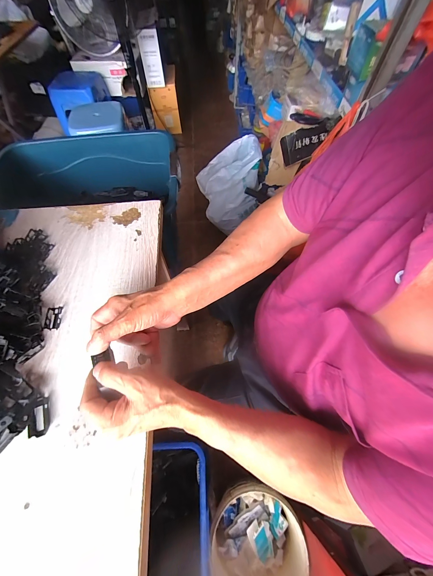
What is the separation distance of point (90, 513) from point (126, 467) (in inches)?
2.19

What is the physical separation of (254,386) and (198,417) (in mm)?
232

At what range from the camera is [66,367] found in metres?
0.348

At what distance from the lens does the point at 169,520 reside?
0.738 m

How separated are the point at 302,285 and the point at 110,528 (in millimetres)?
373

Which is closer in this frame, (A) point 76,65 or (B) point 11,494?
(B) point 11,494

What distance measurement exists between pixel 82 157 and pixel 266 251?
0.815 metres

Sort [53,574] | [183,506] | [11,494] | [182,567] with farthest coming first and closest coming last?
[183,506], [182,567], [11,494], [53,574]

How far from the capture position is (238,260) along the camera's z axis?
1.091 ft

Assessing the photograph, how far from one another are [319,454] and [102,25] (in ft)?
7.772

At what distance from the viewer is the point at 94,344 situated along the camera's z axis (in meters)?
0.274

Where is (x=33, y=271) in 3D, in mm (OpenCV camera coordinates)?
(-333, -29, 416)

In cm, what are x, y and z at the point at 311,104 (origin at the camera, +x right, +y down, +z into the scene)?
(33.1, -63.9, 79.4)

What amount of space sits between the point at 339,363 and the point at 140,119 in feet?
8.087

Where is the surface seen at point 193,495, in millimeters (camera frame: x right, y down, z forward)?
(-82, 736, 810)

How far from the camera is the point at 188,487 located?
0.815 metres

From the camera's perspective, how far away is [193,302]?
325 millimetres

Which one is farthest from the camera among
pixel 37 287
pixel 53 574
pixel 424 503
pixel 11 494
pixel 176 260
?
pixel 176 260

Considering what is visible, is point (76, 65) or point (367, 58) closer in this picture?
point (367, 58)

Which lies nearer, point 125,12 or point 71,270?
point 71,270

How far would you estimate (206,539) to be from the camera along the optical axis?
58.6 cm

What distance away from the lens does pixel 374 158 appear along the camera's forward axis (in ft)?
0.698

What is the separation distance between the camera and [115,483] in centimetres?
28.7
